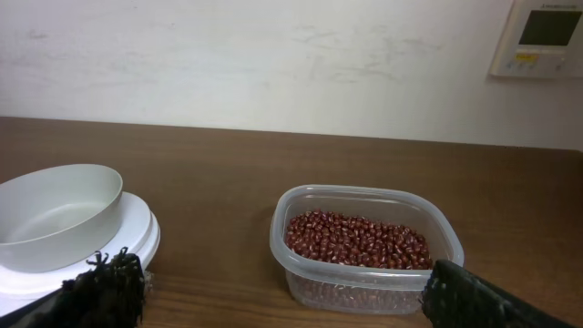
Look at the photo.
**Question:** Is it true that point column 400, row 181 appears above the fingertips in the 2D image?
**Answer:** Yes.

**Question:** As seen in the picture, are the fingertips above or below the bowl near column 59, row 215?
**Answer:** In the picture, the fingertips are below the bowl near column 59, row 215.

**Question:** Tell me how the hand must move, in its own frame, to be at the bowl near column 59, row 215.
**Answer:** Measured from the fingertips in the tool frame, the bowl near column 59, row 215 lies 24.4cm to the left, 10.8cm down and 18.6cm forward.

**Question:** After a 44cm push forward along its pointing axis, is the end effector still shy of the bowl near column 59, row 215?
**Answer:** no

